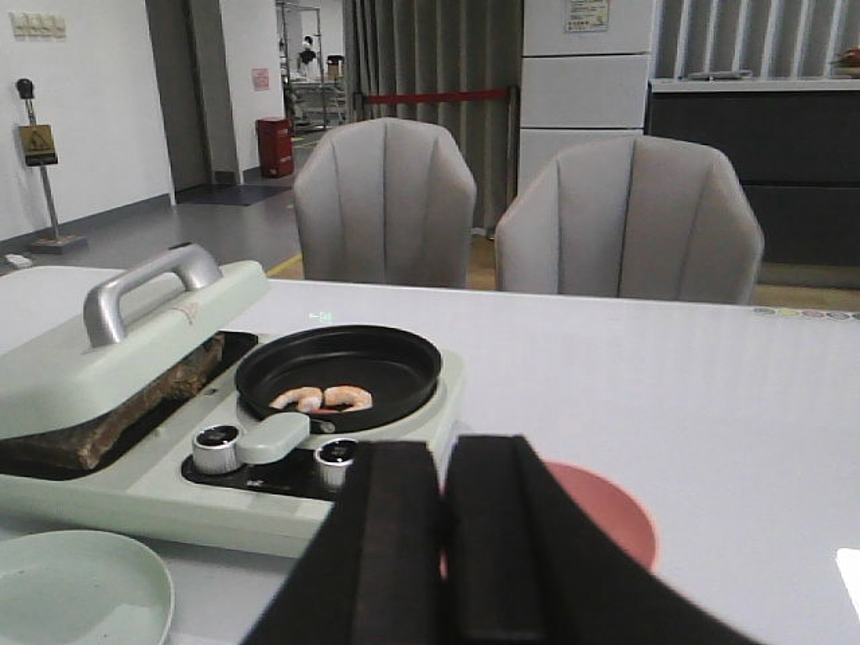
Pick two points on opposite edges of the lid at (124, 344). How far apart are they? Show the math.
Actual span ≈ 7.1 cm
Edges: (88, 294), (151, 381)
Span in the image = √((151 - 88)² + (381 - 294)²) = 107 px
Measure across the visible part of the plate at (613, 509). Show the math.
Actual span ≈ 7.5 cm
Edges: (568, 464), (656, 552)
Span in the image = √((656 - 568)² + (552 - 464)²) = 124 px
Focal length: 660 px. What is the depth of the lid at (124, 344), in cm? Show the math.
Distance from the camera = focal length · actual span / span in the image = 660 · 7.1 / 107 = 43.8 cm
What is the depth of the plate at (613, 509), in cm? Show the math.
Distance from the camera = focal length · actual span / span in the image = 660 · 7.5 / 124 = 39.9 cm
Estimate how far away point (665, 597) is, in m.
0.069
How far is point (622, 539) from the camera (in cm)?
40.9
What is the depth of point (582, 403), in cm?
62.5
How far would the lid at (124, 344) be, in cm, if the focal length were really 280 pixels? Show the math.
Distance from the camera = focal length · actual span / span in the image = 280 · 7.1 / 107 = 18.6 cm
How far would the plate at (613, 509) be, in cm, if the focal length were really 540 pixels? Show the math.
Distance from the camera = focal length · actual span / span in the image = 540 · 7.5 / 124 = 32.7 cm
